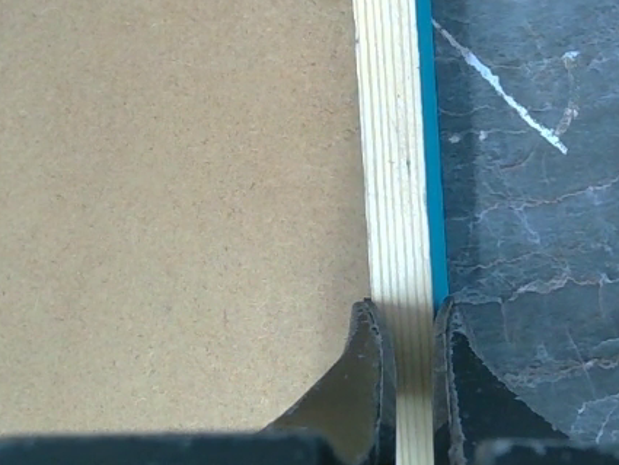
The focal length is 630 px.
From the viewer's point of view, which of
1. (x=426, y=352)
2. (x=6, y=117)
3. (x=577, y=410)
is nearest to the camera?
(x=426, y=352)

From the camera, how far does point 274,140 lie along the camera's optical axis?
0.560 feet

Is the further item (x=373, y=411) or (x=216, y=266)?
(x=216, y=266)

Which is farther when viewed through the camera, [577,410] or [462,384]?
[577,410]

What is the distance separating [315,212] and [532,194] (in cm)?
5.6

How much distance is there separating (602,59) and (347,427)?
11.5 centimetres

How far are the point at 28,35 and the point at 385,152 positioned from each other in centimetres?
11.3

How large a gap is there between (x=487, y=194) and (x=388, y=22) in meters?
0.048

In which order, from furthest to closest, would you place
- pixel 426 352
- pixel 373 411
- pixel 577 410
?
pixel 577 410 → pixel 426 352 → pixel 373 411

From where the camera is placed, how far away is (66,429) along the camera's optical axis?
0.191 m

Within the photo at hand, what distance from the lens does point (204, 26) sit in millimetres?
178

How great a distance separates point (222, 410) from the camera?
0.574 feet

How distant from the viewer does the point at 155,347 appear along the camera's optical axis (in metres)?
0.182

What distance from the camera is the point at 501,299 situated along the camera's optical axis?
0.152 m

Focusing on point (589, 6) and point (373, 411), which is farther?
point (589, 6)

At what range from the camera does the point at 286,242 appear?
169 millimetres

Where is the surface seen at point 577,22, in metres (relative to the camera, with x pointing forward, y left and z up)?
(0.146, -0.066, 0.052)

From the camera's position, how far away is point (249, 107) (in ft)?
0.569

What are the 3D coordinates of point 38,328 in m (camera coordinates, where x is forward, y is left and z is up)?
(0.196, 0.076, -0.028)

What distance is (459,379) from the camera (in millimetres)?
92

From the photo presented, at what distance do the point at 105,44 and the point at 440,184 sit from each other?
103 mm

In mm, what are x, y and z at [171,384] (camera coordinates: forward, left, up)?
(180, 37, -41)
